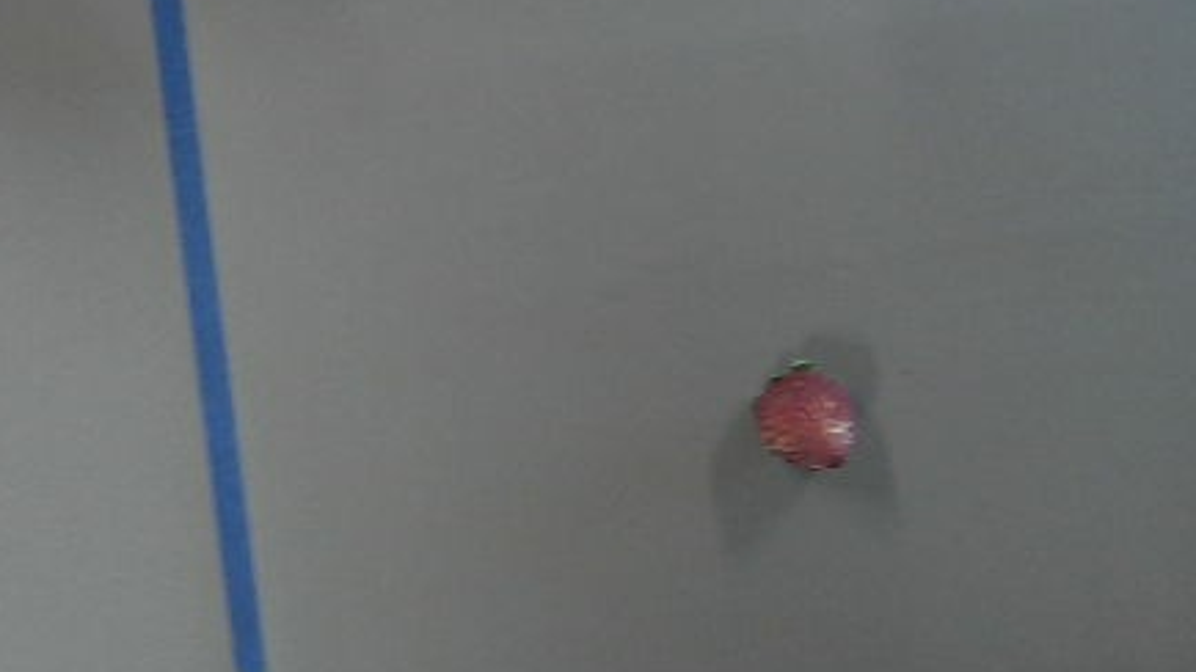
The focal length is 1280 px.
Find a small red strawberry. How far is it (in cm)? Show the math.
Location: (806, 417)
Endpoints: (765, 391), (850, 447)
Size in pixels = sqrt((850 - 765)^2 + (447 - 391)^2) = 102 px
Physical size: about 3.1 cm
Depth = focal length * physical size / size in pixels = 1280 * 3.1 / 102 = 38.9 cm
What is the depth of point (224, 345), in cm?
40.2
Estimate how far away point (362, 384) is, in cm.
40.5
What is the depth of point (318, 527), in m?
0.405
